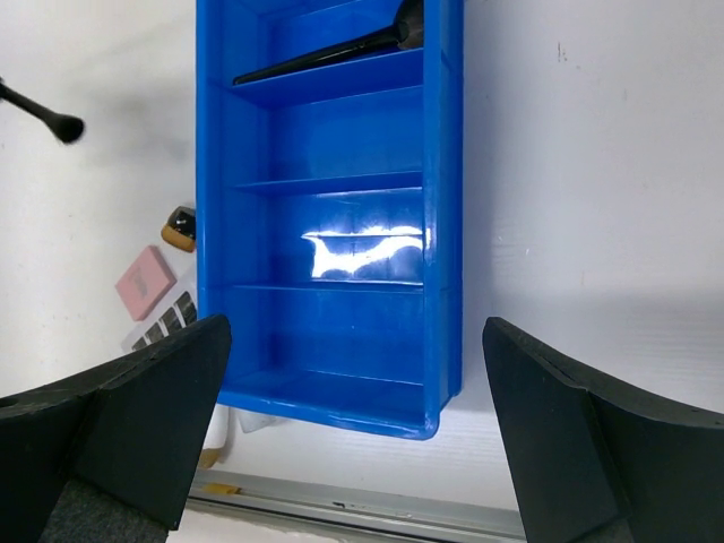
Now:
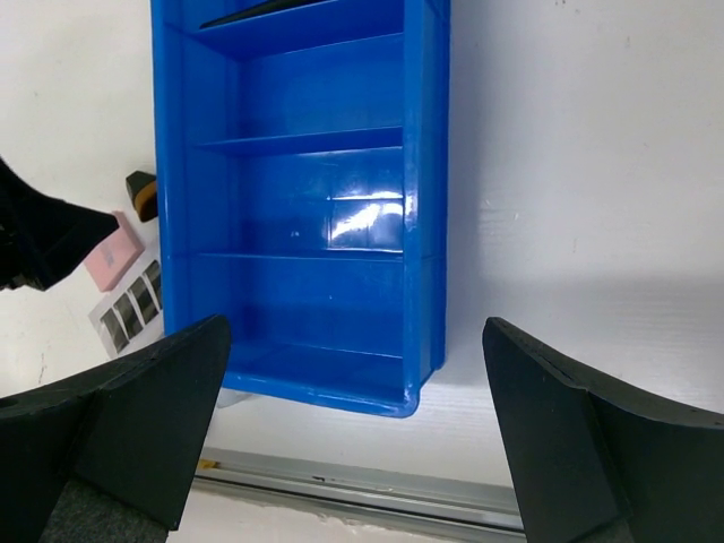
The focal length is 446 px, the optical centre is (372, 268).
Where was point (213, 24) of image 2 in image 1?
[249, 80]
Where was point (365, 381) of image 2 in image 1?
[387, 406]
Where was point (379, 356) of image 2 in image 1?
[399, 383]
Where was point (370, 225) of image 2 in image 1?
[390, 259]
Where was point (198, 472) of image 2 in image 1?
[221, 497]
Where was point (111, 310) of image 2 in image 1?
[142, 339]
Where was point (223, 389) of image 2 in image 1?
[249, 415]
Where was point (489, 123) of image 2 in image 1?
[500, 166]
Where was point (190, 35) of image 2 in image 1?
[229, 90]
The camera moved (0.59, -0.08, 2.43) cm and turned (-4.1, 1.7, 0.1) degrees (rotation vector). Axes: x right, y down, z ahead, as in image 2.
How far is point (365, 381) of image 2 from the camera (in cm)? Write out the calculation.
In image 1: (387, 406)
Lens distortion: small
Without the rotation = (387, 406) rotated by (4.1, -1.7, -0.1) degrees = (374, 372)
Shift in x = 374 − 365 = 9 px, too small to triangulate
Depth by eye ≈ 29.4 cm
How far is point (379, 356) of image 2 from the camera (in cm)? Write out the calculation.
In image 1: (399, 383)
Lens distortion: small
Without the rotation = (399, 383) rotated by (4.1, -1.7, -0.1) degrees = (386, 349)
Shift in x = 386 − 379 = 7 px, too small to triangulate
Depth by eye ≈ 34.6 cm
